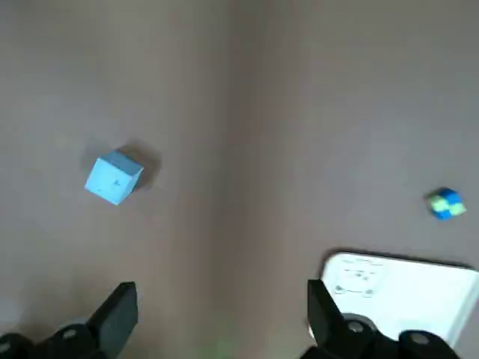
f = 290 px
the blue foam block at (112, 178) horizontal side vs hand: Left
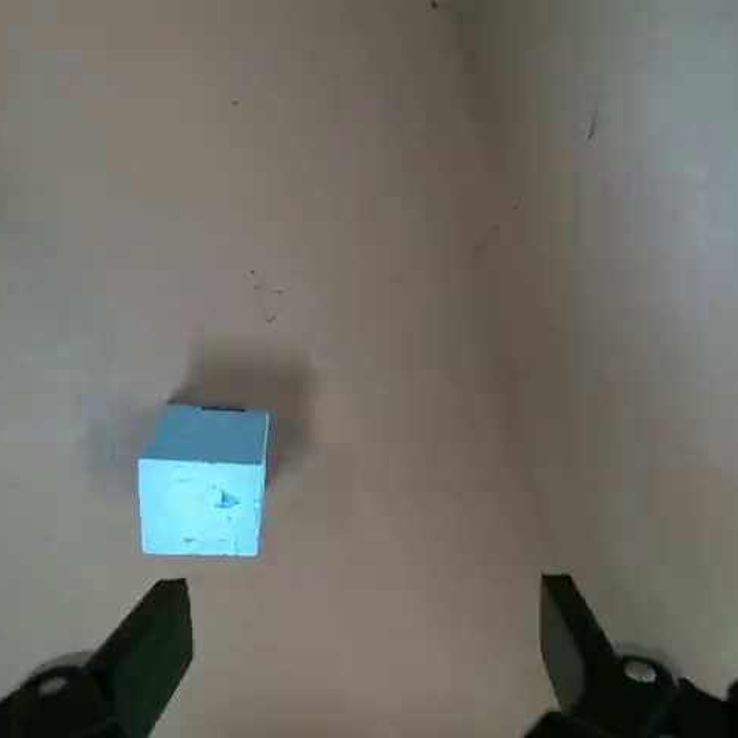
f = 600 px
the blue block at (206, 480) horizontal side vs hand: Left
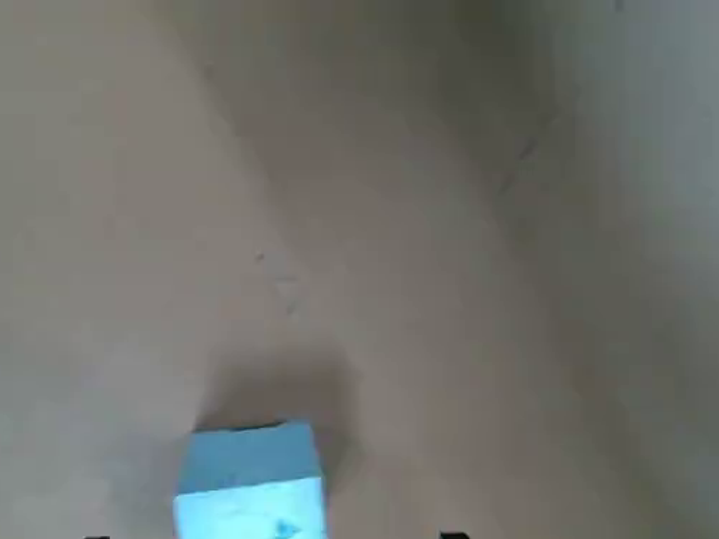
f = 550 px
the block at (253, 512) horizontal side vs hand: Left
